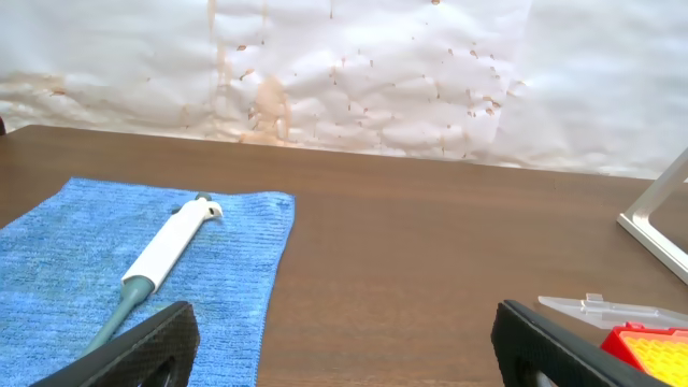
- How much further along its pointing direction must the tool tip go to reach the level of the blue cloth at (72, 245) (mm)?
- Something like 203 millimetres.
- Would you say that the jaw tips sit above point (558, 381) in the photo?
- Yes.
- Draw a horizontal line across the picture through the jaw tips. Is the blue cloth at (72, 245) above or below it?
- The blue cloth at (72, 245) appears above the jaw tips in the picture.
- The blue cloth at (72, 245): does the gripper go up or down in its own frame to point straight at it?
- It's down.
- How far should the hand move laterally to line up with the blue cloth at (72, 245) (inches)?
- 11 inches to the left or so.
